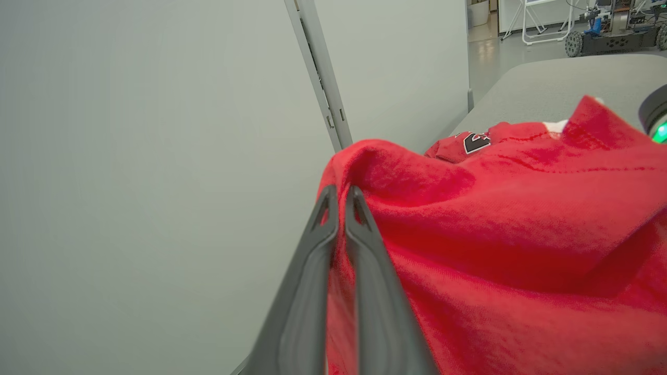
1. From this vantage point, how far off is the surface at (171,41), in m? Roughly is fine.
0.43
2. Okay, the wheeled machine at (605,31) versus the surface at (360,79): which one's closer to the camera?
surface at (360,79)
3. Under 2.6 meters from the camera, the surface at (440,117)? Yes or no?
Yes
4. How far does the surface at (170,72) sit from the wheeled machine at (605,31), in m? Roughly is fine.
2.75
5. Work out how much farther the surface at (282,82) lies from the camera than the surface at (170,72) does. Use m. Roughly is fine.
0.16
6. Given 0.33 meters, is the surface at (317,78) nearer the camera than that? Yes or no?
No
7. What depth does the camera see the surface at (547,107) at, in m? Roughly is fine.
0.67
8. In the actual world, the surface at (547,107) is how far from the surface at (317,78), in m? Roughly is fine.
0.64
